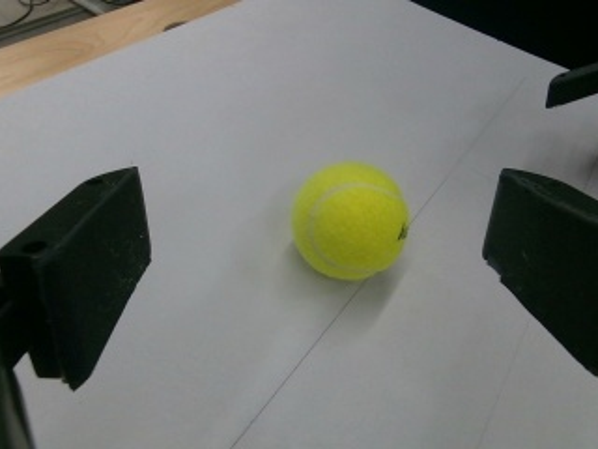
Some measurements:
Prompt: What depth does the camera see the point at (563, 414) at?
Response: I'd say 21.7 cm.

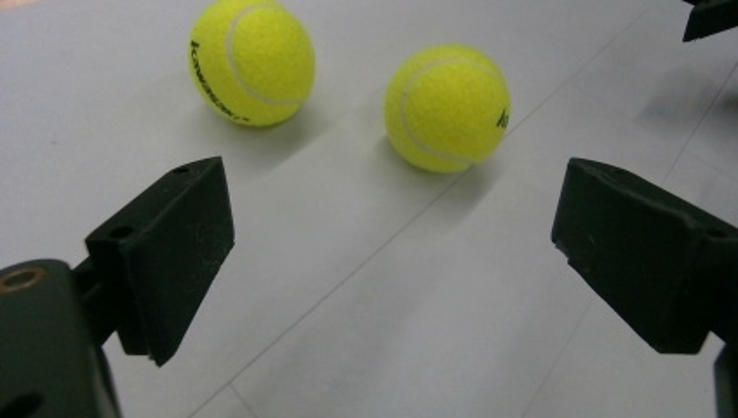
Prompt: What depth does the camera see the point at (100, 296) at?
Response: I'd say 6.3 cm.

